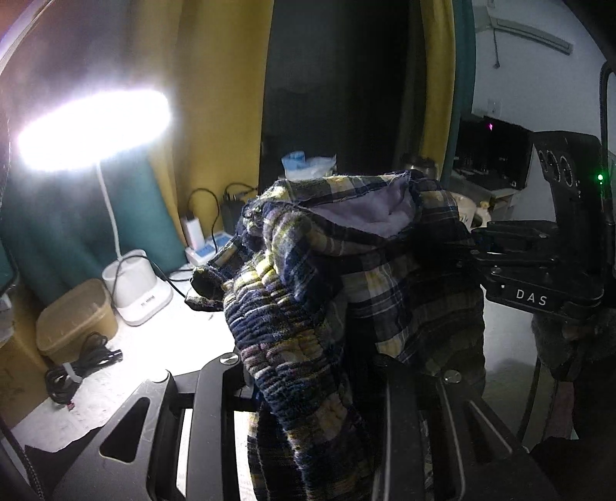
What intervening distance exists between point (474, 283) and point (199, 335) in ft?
1.047

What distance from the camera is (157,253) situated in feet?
1.147

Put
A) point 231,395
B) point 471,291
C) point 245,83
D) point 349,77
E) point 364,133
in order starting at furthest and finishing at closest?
point 364,133, point 349,77, point 245,83, point 471,291, point 231,395

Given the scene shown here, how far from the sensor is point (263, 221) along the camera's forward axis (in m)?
0.091

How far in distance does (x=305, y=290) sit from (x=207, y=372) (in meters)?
0.047

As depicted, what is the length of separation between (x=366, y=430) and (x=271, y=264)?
0.074m

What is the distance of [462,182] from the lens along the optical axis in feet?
3.261

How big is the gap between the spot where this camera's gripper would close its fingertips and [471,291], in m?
0.126

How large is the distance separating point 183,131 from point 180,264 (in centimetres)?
24.1

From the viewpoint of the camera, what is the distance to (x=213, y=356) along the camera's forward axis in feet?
0.864

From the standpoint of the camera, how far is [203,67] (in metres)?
0.254

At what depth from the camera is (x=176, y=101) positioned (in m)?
0.269

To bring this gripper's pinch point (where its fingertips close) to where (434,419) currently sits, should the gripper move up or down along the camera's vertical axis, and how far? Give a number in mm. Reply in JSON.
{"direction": "down", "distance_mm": 21}

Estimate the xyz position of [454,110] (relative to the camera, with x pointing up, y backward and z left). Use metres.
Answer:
(0.582, -0.663, -0.587)

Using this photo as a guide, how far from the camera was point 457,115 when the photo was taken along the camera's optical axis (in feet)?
2.266

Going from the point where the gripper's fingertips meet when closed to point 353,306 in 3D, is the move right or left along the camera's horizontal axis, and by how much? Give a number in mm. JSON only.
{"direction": "right", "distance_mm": 21}

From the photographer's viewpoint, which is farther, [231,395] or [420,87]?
[420,87]

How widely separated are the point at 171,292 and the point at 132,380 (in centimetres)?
16.8

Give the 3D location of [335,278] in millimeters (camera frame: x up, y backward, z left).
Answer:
(-8, -94, -12)

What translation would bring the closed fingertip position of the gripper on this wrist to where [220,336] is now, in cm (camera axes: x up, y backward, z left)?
(-7.0, -15.9, 11.3)

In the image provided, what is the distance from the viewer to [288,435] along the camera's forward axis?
0.208ft

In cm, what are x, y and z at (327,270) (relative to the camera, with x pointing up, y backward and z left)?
(-0.5, -9.0, -0.8)

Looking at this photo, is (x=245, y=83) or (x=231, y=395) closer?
(x=231, y=395)

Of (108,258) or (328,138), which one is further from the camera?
(328,138)

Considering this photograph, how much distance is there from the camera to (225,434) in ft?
0.154

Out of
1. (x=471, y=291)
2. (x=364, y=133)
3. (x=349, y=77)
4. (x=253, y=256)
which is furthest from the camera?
(x=364, y=133)

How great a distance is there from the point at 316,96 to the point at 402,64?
400 mm
